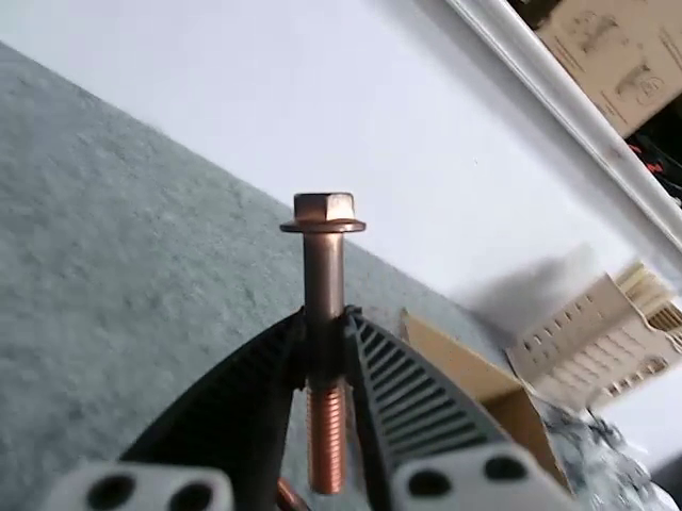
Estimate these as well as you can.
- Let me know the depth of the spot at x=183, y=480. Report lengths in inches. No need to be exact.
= 3
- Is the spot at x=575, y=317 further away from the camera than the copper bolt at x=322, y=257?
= yes
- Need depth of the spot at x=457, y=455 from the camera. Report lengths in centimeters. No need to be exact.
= 8
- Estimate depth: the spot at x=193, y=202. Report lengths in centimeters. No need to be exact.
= 38
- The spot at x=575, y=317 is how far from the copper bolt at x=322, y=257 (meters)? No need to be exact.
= 0.55
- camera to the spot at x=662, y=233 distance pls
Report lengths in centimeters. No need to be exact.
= 62
